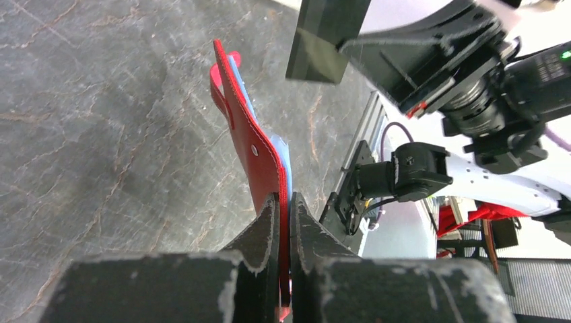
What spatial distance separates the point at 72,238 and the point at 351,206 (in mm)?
391

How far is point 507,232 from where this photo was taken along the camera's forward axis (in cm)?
297.2

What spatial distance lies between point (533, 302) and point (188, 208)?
4486 mm

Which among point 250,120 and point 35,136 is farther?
point 35,136

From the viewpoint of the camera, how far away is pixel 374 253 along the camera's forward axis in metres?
0.555

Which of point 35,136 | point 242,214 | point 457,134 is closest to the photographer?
point 35,136

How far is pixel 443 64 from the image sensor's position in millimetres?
249

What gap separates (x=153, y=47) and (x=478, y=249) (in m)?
3.908

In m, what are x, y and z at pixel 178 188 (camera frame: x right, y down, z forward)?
(-0.096, 0.023, 0.251)

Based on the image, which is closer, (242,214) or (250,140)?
(250,140)

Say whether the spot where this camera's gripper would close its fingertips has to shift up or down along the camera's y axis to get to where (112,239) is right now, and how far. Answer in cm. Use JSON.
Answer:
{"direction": "down", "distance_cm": 3.5}

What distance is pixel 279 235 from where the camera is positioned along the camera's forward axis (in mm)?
95

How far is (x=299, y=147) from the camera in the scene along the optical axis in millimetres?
415

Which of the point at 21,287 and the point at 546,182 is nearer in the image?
the point at 21,287

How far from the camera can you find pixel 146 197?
8.94 inches

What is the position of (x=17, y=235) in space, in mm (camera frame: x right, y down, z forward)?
(-155, 42, 165)

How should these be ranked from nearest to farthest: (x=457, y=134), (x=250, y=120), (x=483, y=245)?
(x=250, y=120), (x=457, y=134), (x=483, y=245)

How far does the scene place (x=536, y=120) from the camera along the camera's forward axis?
0.289m

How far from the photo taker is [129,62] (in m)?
0.234

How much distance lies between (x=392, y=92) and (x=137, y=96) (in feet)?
0.726

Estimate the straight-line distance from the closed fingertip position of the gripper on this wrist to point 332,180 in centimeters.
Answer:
33.4

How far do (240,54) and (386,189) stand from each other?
0.316 meters

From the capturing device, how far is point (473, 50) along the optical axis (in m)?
0.240

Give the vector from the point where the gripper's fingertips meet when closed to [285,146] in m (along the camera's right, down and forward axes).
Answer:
(0.000, -0.027, 0.002)

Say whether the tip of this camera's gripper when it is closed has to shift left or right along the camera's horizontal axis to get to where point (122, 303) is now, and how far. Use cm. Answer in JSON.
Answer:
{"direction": "left", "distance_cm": 1.6}

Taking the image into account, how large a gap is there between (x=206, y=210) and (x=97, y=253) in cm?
9.3

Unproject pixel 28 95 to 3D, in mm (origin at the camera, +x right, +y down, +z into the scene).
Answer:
(-162, -41, 179)
